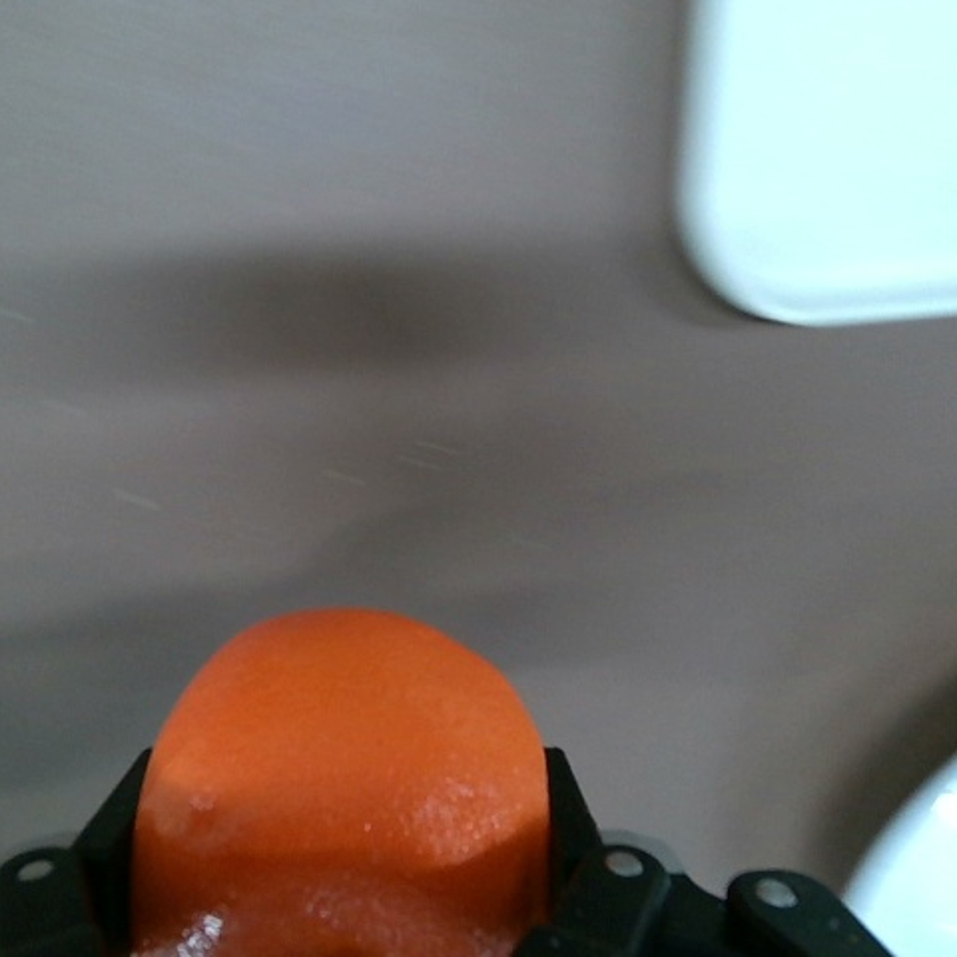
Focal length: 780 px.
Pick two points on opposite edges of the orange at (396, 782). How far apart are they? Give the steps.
Physical span: about 6.4 cm
Edge pixels: (144, 782), (545, 782)
Apparent span = 545 - 144 = 401 px
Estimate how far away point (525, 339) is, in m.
0.204
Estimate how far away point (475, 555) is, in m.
0.228
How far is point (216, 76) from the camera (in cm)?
17.3
